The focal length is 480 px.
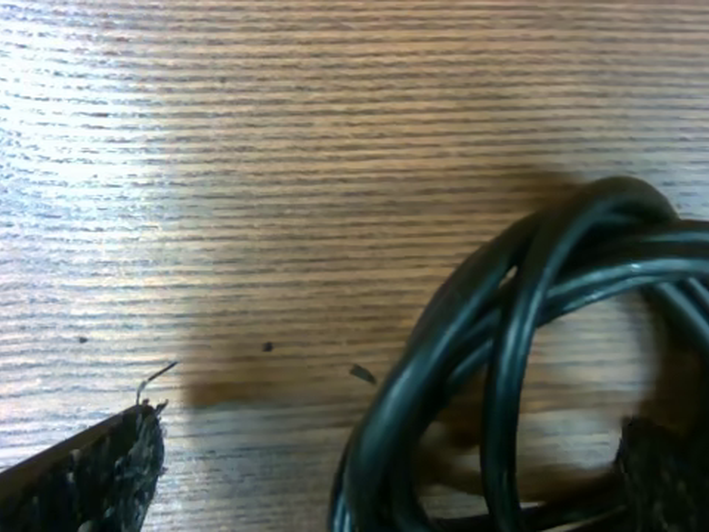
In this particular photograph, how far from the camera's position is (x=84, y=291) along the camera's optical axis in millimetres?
106

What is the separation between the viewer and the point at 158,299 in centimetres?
10.6

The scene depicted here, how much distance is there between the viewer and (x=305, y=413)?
0.113 m

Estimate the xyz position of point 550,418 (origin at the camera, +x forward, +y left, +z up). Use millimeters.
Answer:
(115, -49, -38)

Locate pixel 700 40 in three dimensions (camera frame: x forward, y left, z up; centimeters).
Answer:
(9.6, -7.4, 4.9)

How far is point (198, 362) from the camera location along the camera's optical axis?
110 mm

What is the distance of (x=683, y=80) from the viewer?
3.85 inches

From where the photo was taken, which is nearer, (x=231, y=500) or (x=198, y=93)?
(x=198, y=93)

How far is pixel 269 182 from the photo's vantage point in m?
0.102

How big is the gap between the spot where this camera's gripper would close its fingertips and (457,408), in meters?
0.024

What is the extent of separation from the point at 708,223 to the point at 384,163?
65 mm

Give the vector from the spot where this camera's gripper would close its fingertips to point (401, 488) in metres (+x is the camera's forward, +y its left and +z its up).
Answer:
(0.004, -0.002, -0.012)

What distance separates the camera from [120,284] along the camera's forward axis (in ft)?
0.346

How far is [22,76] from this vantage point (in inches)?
3.78

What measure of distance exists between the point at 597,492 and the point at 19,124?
15.5 cm

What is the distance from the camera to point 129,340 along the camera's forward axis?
0.108 metres

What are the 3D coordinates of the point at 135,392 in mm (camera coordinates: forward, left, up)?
(111, 49, -28)

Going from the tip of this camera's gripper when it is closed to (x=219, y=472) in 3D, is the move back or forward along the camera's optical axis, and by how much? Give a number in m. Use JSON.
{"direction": "forward", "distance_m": 0.021}

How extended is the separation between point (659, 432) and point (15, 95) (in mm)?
135

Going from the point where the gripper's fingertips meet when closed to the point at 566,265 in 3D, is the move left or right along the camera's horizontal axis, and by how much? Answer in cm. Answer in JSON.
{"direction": "right", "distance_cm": 3.1}

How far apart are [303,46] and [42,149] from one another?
0.181ft

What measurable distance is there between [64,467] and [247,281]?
0.153ft

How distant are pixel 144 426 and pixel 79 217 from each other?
4.4 cm
